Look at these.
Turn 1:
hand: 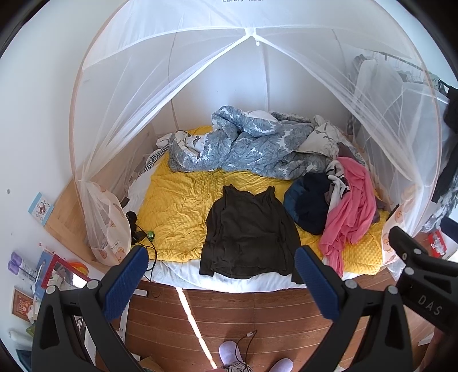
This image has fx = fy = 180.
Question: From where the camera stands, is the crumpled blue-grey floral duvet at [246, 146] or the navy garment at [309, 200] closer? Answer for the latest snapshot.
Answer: navy garment

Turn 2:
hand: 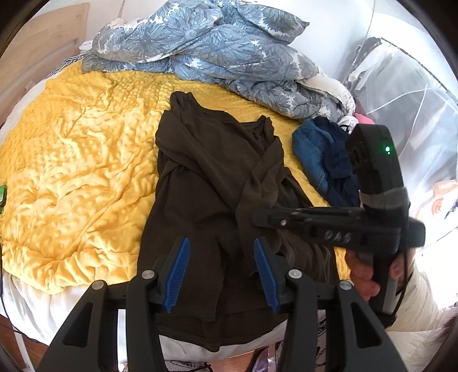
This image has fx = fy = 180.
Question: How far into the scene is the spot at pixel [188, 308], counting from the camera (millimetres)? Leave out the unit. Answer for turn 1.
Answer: 910

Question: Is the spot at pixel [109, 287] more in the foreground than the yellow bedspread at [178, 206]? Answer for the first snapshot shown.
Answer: Yes

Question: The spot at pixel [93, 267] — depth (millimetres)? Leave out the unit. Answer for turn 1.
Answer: 799

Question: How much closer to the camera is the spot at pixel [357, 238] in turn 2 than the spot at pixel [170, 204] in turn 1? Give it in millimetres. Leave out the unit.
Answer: 922

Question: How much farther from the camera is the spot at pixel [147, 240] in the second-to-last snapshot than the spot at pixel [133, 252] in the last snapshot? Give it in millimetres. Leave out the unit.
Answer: 666

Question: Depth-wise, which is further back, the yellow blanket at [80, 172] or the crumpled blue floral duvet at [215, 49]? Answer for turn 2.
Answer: crumpled blue floral duvet

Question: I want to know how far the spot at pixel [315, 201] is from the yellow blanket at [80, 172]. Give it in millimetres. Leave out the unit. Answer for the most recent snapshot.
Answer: 505

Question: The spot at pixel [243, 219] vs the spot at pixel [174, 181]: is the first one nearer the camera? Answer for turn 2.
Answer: Yes

